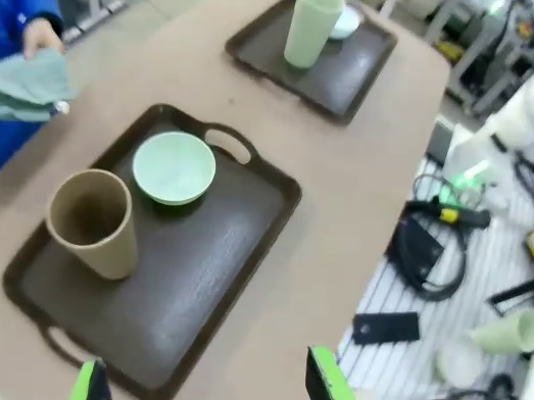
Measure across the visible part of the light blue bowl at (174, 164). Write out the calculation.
True span ≈ 11.6 cm
Edges: (133, 168), (214, 168)
Apparent span = 214 - 133 = 81 px
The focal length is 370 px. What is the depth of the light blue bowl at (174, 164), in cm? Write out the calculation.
Depth = focal length × true span / apparent span = 370 × 11.6 / 81 = 53.0 cm
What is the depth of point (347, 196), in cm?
59.7
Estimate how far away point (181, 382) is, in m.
0.437
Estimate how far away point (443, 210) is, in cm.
74.7
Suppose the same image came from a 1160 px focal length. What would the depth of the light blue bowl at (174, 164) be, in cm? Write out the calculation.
Depth = focal length × true span / apparent span = 1160 × 11.6 / 81 = 166.1 cm
